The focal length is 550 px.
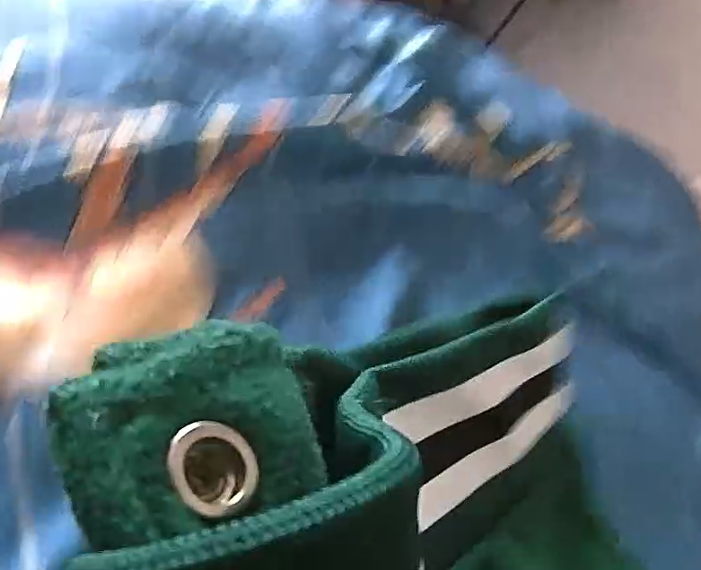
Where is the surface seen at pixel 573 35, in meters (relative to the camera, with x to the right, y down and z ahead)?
(0.662, -0.769, 1.431)

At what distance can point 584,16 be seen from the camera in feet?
4.57

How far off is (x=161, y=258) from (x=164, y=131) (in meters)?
0.08

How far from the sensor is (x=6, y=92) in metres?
0.22

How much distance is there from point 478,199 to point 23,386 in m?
0.30

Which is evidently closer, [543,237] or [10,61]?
[10,61]

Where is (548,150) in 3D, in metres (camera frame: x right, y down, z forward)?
(0.181, -0.128, 0.473)

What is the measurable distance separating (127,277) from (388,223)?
5.87 inches

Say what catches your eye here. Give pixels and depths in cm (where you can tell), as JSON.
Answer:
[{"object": "metal eyelet", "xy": [212, 469]}, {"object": "garment", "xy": [532, 553]}, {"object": "bedspread", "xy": [307, 160], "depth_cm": 28.6}]

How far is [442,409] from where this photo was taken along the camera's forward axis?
0.492 feet

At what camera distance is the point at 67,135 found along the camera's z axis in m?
0.22

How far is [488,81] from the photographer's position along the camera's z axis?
47.8 cm

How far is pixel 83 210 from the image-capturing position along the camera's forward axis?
205mm

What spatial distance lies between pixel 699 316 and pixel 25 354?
56.9 cm

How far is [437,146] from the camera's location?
370mm

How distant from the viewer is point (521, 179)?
1.364 feet

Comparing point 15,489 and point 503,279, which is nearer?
point 15,489

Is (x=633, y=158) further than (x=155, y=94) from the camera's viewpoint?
Yes
